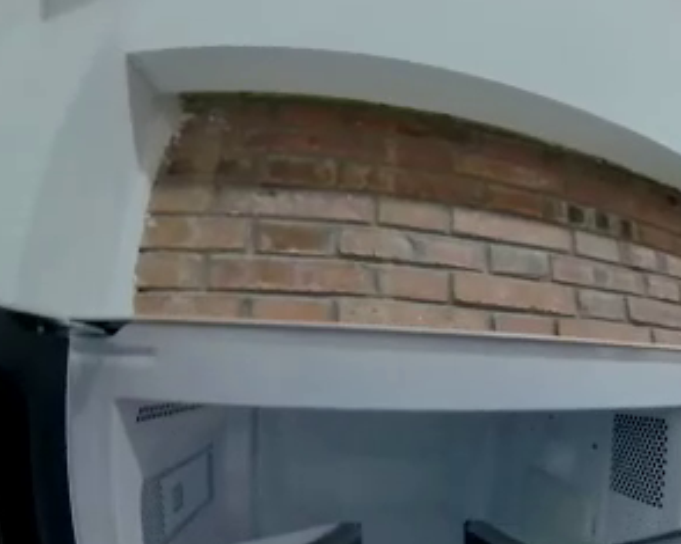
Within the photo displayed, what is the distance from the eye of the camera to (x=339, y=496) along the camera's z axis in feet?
1.152

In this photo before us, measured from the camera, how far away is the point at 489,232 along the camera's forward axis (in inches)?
21.85

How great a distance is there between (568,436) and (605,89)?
22.80 inches

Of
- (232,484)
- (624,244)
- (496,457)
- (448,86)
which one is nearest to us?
(232,484)

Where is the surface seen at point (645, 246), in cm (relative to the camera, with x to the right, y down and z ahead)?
(62.1, -8.7, 57.2)

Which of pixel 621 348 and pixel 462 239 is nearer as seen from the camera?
pixel 621 348

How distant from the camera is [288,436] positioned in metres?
0.369

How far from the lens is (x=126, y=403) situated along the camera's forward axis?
12.8 centimetres

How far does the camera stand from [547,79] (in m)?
0.467

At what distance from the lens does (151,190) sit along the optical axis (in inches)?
21.74

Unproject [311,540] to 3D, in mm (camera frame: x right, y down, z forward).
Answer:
(-12, 78, 85)

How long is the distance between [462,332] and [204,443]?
0.262 metres

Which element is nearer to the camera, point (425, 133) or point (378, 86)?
point (378, 86)

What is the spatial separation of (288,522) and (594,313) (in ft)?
1.950

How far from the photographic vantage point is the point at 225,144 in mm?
580

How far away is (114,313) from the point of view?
0.460m

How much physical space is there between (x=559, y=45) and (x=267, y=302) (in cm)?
62.2

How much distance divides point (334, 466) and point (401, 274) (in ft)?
0.958

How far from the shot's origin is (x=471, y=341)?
12.8 cm

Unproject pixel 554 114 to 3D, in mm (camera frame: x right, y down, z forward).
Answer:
(328, -273, 496)

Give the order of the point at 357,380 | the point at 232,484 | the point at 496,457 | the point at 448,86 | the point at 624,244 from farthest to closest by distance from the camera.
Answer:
the point at 624,244
the point at 448,86
the point at 496,457
the point at 232,484
the point at 357,380

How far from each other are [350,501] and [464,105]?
593mm

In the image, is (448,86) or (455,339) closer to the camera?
(455,339)
